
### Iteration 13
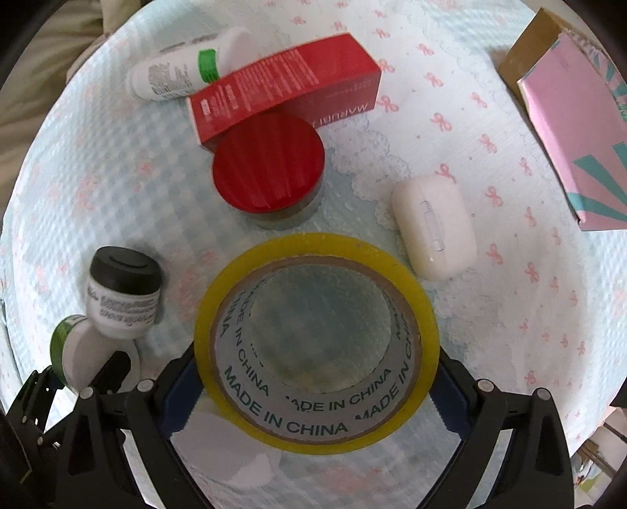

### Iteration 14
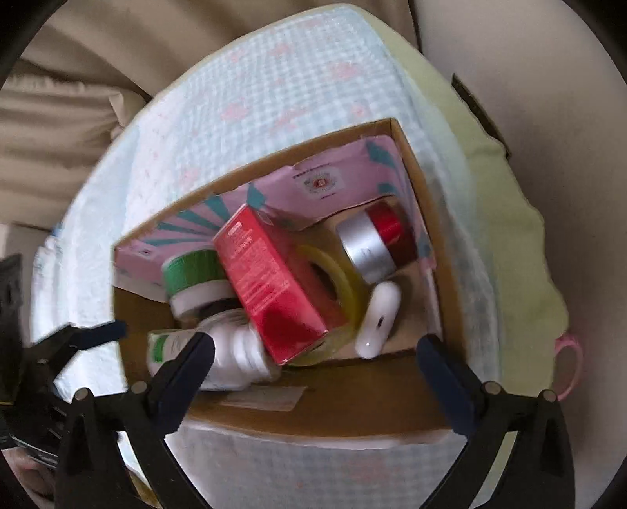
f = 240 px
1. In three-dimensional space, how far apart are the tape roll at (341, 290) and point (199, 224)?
5.6 inches
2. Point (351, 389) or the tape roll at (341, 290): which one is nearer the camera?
point (351, 389)
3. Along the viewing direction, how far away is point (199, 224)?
8.1 inches
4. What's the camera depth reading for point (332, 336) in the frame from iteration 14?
6.0 inches
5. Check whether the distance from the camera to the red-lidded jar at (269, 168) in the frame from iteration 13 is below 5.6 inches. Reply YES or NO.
YES
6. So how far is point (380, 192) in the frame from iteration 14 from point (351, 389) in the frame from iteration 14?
6.1 inches
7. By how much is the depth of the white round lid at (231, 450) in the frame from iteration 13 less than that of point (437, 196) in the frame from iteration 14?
2.3 inches
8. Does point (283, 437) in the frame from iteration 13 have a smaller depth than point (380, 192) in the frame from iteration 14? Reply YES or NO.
YES
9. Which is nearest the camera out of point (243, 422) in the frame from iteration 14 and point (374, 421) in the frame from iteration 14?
point (374, 421) in the frame from iteration 14
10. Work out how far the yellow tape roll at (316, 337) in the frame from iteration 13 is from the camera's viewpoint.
5.1 inches
